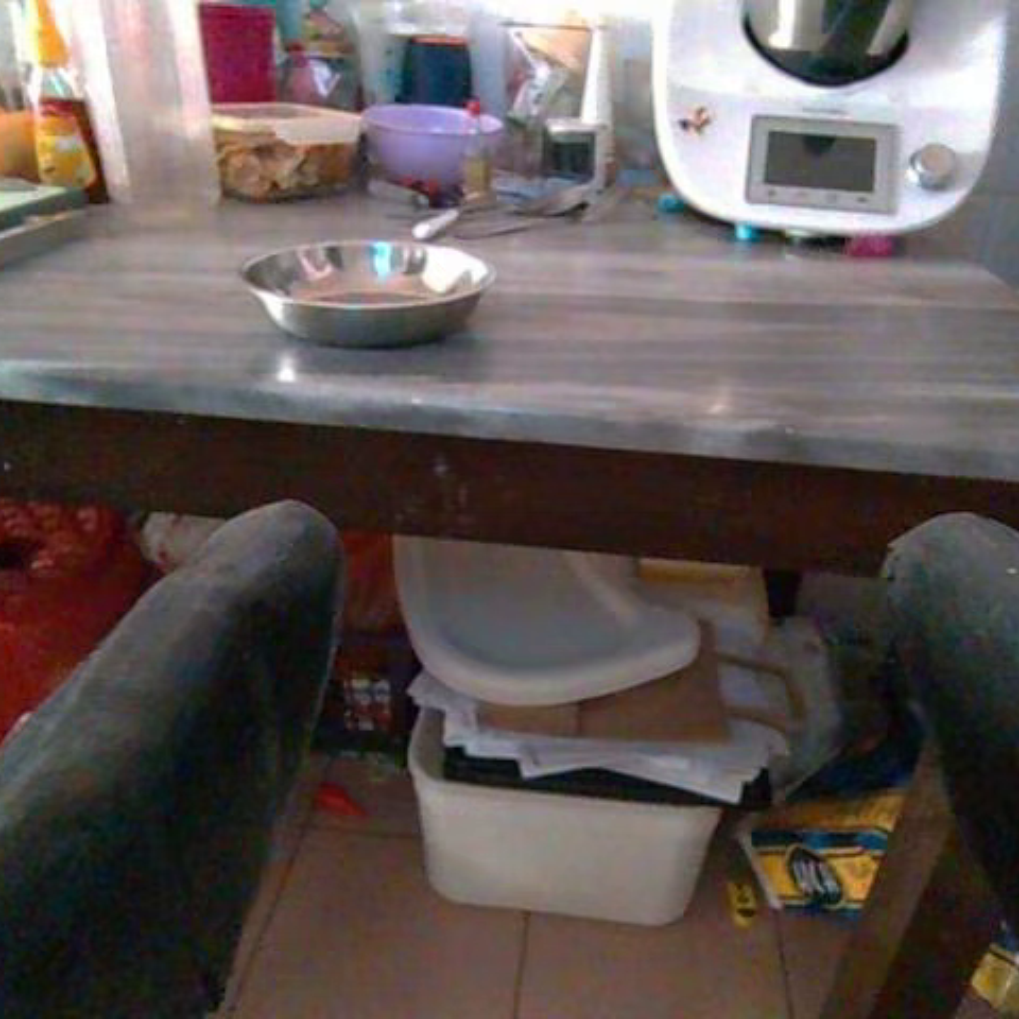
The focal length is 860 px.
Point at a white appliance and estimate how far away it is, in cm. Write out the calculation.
Position in the image: (835, 109)
Edge pixels: (652, 118), (996, 118)
Span in the image = 996 − 652 = 344 px
Real span ≈ 28.5 cm
Depth = focal length × real span / span in the image = 860 × 28.5 / 344 = 71.2 cm
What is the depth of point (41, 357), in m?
0.413
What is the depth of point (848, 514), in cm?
42.9
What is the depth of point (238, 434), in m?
0.438
